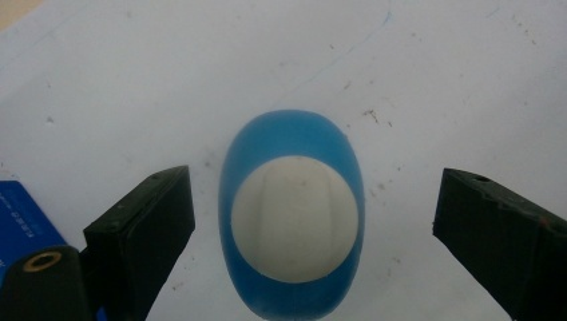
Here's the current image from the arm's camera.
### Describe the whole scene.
A rounded blue and white object lies on a white surface with scattered dark specks and faint scuffs. Black gripper fingers reach in from the left and right. Part of a blue item with pale printing shows at the left edge.

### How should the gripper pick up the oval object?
Close the fingers gently on its opposite long sides, since its rounded surface could slip.

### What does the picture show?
A smooth blue oval object with a round white top sits on a marked white surface between two black gripper fingers.

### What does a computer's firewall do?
Filters network traffic

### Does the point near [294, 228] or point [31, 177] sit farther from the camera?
Point [31, 177].

